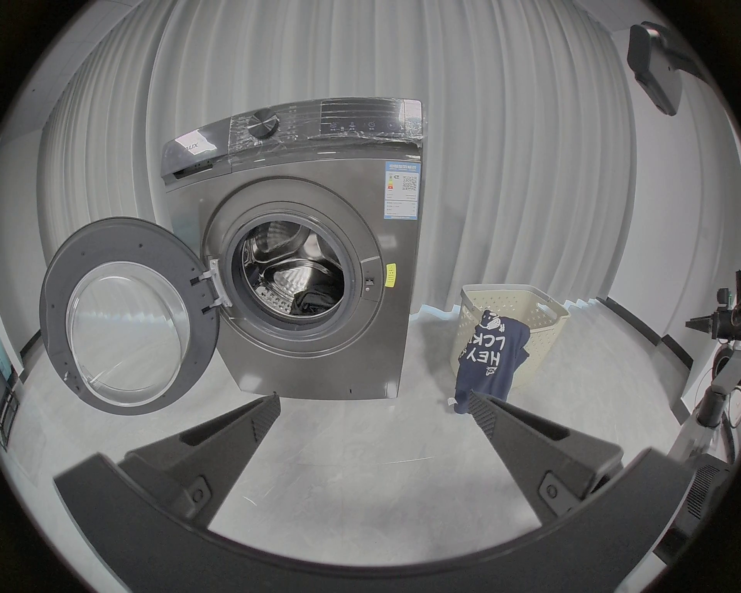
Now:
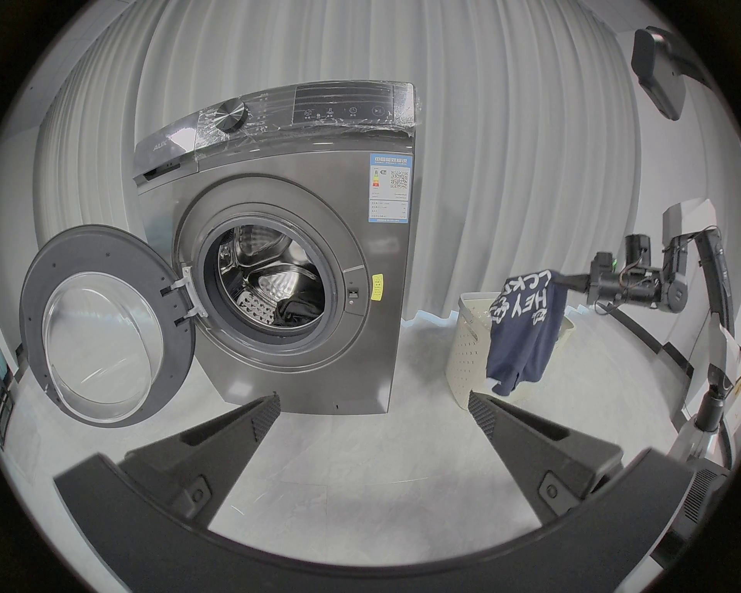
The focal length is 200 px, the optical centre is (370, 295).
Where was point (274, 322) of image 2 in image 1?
[292, 312]
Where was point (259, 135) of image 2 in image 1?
[290, 143]
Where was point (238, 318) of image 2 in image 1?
[260, 308]
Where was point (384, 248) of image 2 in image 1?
[396, 243]
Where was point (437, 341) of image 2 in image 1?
[441, 333]
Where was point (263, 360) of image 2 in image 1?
[283, 346]
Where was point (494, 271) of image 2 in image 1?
[493, 266]
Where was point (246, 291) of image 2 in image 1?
[261, 286]
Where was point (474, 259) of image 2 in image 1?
[475, 255]
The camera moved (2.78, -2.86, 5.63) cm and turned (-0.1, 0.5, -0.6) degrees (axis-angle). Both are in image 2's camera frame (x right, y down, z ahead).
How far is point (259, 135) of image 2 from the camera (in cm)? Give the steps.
Same point in image 1: (290, 143)
Lens distortion: too large to triangulate
Depth by eye ≈ 23.3 cm
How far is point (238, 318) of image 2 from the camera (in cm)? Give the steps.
Same point in image 1: (260, 308)
Lens distortion: too large to triangulate
Depth by eye ≈ 46.8 cm
